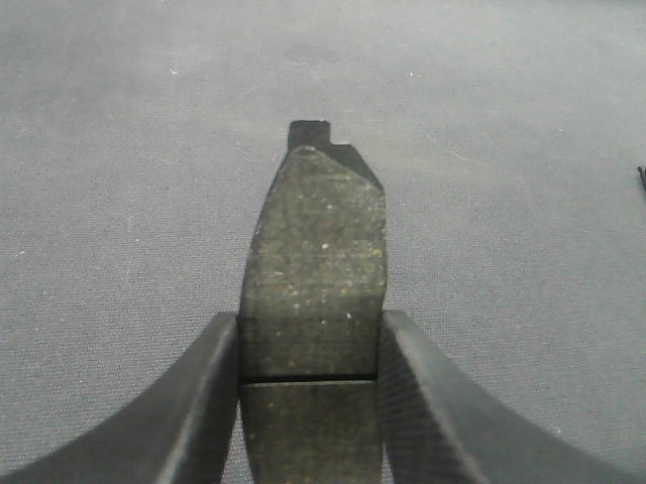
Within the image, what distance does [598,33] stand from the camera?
29.74 inches

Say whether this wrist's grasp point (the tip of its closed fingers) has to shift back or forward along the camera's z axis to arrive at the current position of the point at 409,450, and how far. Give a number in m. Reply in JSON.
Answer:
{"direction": "back", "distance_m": 0.027}

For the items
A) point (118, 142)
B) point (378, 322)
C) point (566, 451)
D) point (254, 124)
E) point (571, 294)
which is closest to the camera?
point (566, 451)

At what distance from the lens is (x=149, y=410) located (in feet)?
0.250

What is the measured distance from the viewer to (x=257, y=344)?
0.120m

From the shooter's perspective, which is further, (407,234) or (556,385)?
(407,234)

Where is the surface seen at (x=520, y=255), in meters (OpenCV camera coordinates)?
(0.181, 0.029, 0.428)

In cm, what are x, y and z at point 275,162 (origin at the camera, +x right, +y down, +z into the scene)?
(-3.2, -5.5, 46.9)

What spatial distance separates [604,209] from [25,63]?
1.979 ft

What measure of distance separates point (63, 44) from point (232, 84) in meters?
0.196

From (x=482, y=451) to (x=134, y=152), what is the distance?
1.447ft

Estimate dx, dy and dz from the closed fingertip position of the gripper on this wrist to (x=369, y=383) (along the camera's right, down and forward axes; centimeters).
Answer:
(1.5, 1.0, 0.2)

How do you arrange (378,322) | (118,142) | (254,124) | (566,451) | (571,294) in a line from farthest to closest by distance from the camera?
(254,124), (118,142), (571,294), (378,322), (566,451)

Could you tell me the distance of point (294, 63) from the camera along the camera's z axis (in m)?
0.593

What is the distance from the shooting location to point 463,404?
78 mm

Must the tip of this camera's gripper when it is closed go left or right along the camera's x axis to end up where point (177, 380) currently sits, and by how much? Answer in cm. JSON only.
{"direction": "left", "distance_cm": 2.3}

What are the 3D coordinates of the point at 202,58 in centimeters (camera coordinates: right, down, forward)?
(-12.3, -18.7, 57.4)

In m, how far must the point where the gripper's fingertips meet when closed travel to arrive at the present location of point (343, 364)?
0.010

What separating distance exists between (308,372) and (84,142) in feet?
1.338

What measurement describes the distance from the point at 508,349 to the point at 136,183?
327mm

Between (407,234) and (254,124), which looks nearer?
(407,234)

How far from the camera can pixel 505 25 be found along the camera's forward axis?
733 millimetres

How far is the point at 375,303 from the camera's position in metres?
0.122

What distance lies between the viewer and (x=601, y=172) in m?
0.517

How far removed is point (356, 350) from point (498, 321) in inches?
11.60

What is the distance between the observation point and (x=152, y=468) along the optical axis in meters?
0.060
